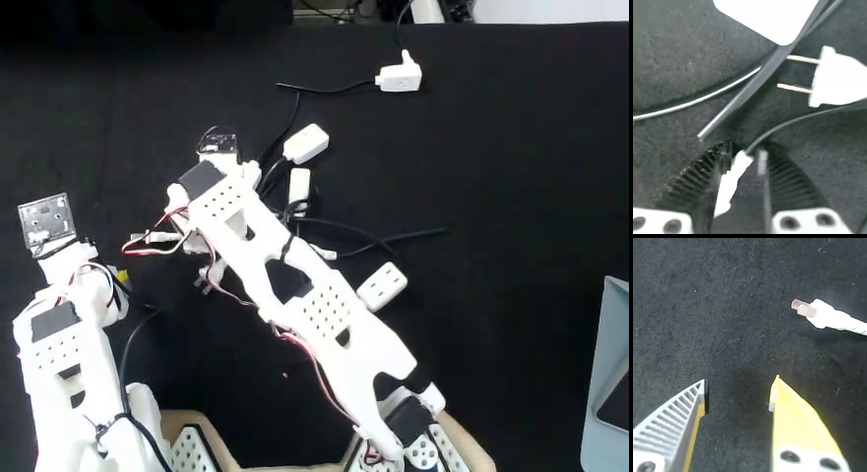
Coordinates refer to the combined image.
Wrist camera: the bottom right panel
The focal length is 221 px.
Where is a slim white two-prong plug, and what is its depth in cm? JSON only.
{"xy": [833, 320], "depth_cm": 14.4}
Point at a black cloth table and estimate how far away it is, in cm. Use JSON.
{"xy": [641, 296], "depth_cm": 16.2}
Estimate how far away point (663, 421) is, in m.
0.095
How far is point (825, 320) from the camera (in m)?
0.144
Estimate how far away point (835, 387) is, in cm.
15.1
